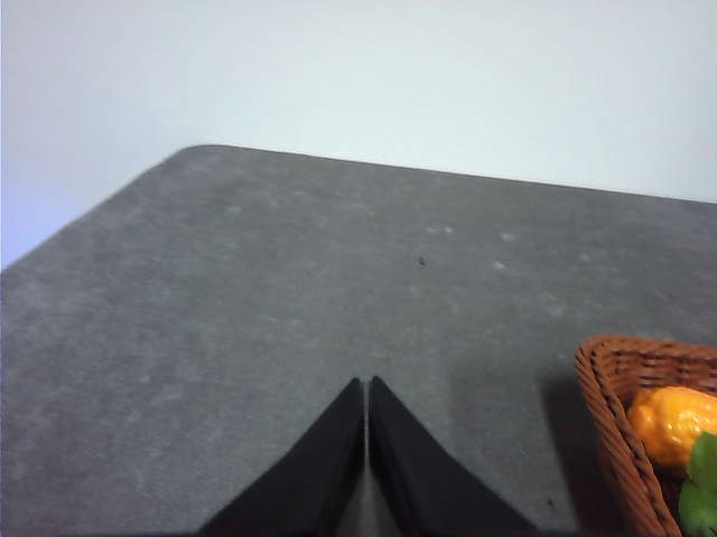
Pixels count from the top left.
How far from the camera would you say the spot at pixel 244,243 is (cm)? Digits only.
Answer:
50.4
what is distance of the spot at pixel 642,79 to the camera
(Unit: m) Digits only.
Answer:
0.672
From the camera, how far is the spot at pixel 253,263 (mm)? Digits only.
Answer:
472
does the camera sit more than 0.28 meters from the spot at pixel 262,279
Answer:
yes
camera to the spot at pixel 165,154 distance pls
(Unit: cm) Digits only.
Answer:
77.6
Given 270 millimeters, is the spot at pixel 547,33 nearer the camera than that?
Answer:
no
